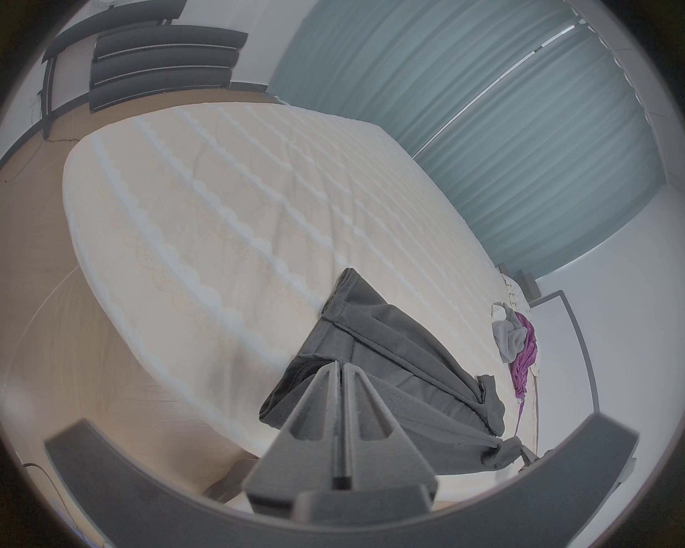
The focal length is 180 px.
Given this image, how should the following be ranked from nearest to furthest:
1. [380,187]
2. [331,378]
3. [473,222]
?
1. [331,378]
2. [380,187]
3. [473,222]

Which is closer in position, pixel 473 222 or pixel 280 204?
pixel 280 204

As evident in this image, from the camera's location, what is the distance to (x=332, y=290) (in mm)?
229

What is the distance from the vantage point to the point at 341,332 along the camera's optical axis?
0.201 metres

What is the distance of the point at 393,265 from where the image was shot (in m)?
0.331

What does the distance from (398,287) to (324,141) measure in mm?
410

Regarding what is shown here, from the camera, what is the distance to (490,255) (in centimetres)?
151.6

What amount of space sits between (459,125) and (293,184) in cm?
156.9

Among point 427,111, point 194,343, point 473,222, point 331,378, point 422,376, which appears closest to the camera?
point 331,378

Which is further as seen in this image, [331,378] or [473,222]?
[473,222]

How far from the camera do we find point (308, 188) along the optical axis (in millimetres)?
290

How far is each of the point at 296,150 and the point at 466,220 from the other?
5.405ft

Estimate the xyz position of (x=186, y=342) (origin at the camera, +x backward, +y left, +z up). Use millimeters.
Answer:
(-118, 127, -55)

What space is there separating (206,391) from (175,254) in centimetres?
12.4

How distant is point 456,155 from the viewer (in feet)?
3.815

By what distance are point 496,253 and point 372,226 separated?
1.821 meters

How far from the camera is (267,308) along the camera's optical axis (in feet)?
0.566

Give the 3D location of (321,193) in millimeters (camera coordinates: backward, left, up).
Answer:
(-303, 35, 138)

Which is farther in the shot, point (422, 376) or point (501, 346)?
point (501, 346)

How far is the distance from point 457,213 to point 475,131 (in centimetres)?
70.1

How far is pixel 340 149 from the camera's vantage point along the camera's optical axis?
0.448 metres

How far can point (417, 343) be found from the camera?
253mm

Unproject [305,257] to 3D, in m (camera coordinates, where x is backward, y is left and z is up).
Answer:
(-0.226, 0.045, 0.021)
